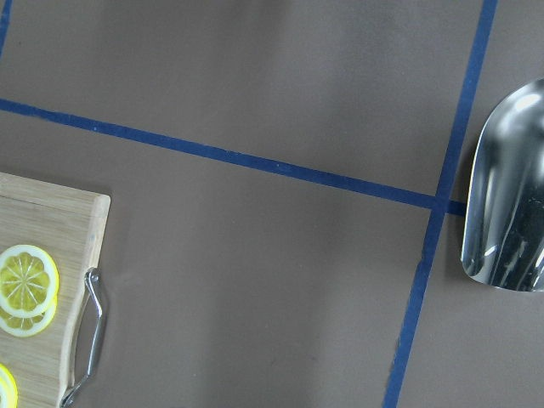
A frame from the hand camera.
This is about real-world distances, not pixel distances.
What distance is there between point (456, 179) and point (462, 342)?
~12.2 centimeters

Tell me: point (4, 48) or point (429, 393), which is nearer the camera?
point (429, 393)

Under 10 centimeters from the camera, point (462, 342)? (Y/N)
N

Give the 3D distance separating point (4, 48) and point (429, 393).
~46.2 centimeters

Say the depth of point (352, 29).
~30.8 centimeters

